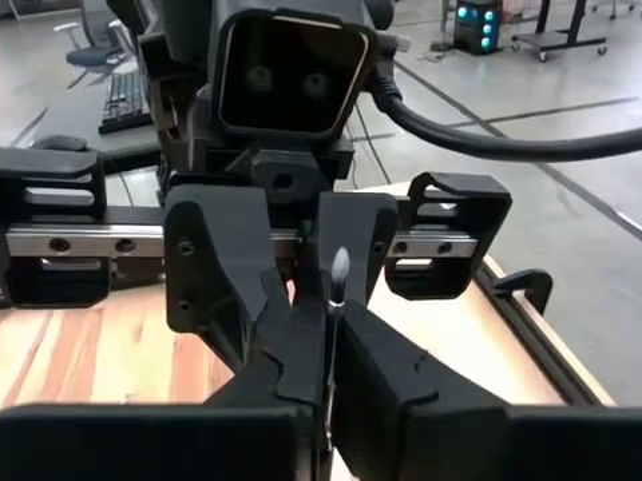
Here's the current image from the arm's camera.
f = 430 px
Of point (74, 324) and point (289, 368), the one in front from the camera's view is point (289, 368).
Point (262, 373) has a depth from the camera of 67 millimetres.
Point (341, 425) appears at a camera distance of 95 millimetres.
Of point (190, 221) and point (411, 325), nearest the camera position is point (190, 221).
